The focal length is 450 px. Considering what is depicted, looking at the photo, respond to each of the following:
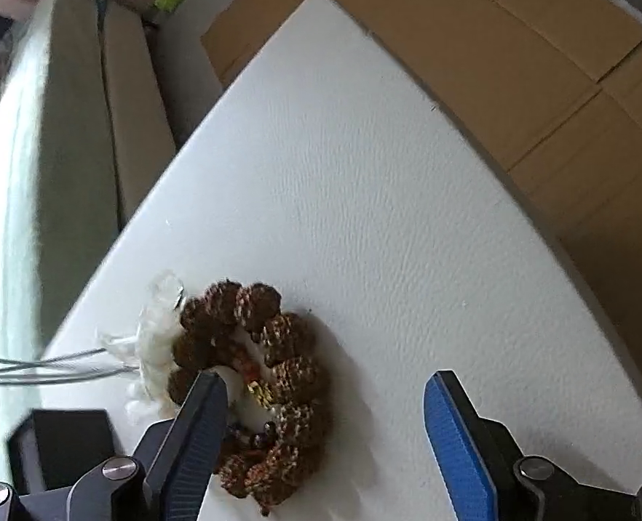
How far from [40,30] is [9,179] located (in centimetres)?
54.5

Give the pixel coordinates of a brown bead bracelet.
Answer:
[273, 372]

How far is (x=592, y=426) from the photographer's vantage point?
10.3cm

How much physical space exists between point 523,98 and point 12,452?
722 millimetres

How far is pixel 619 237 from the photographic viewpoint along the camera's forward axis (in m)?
0.458

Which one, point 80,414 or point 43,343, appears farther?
point 43,343

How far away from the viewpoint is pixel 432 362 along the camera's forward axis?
0.141m

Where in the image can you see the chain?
(22, 368)

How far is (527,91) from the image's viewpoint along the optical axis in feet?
1.832

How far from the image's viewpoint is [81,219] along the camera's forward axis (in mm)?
586

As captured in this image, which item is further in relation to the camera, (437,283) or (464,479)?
(437,283)

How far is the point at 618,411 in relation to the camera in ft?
0.325

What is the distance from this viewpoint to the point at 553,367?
0.377ft

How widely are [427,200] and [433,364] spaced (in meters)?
0.055

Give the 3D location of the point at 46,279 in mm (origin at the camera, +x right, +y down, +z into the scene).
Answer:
(-340, 22, 481)

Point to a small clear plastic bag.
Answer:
[157, 339]

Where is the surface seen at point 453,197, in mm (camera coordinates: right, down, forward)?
(44, -21, 145)

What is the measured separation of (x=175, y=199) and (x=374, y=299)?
6.06 inches

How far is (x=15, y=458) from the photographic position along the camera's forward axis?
27.8 centimetres

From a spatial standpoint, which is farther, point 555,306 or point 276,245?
point 276,245

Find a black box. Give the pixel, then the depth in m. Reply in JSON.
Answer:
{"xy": [62, 447], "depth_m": 0.238}
